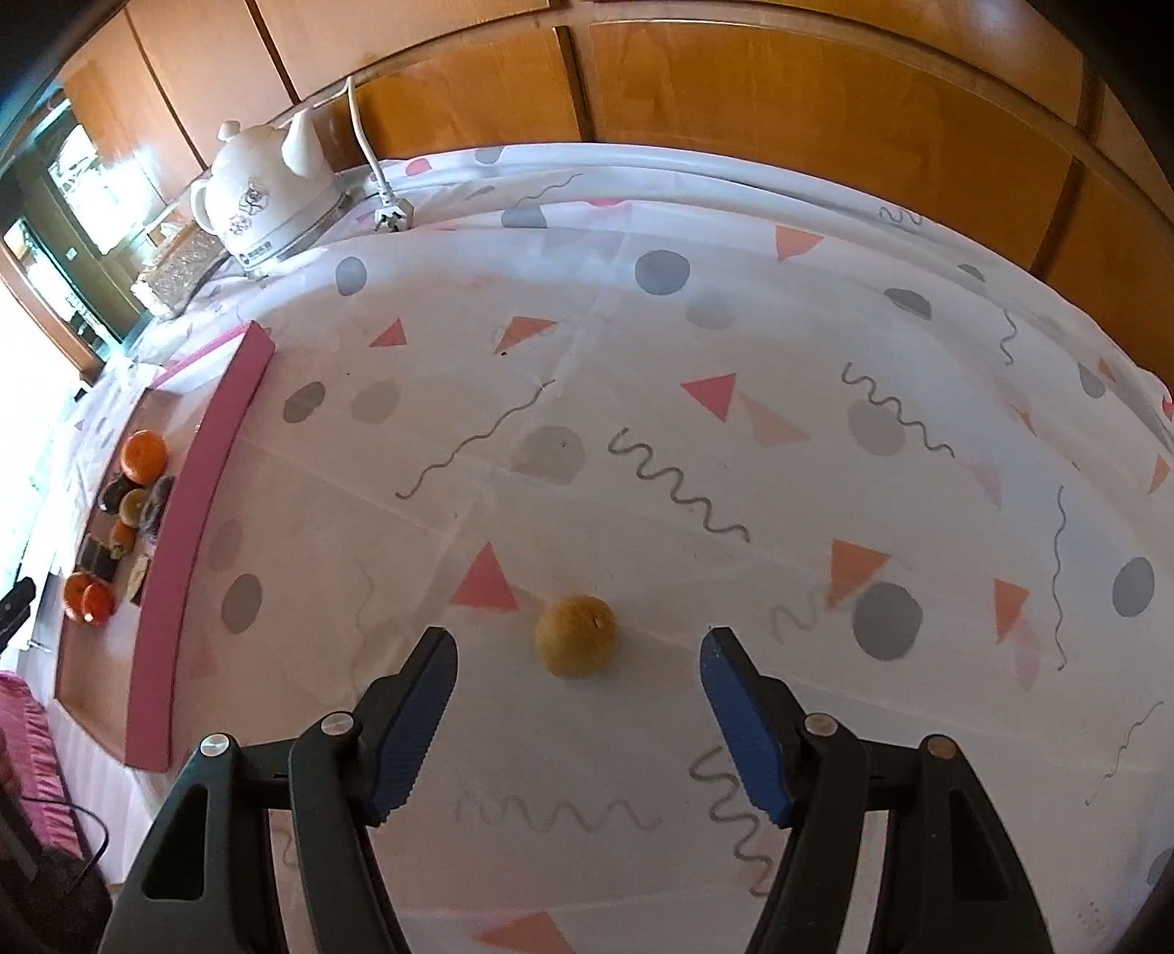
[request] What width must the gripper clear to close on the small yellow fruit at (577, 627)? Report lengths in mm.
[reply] 24 millimeters
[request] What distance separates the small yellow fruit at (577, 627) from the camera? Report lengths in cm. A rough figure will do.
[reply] 13 centimeters
